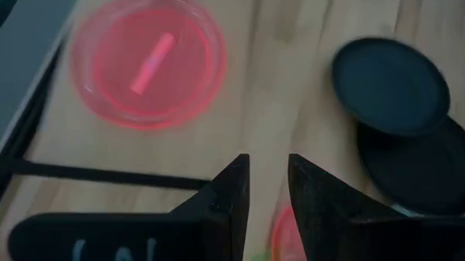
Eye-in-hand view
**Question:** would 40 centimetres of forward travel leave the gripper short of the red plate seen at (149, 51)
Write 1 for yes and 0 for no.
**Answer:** 0

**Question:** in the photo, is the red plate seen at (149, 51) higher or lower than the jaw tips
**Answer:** Higher.

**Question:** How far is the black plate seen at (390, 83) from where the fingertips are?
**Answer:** About 16 inches.

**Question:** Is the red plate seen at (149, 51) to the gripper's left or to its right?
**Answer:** Left.

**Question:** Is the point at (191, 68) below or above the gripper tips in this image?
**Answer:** Above.

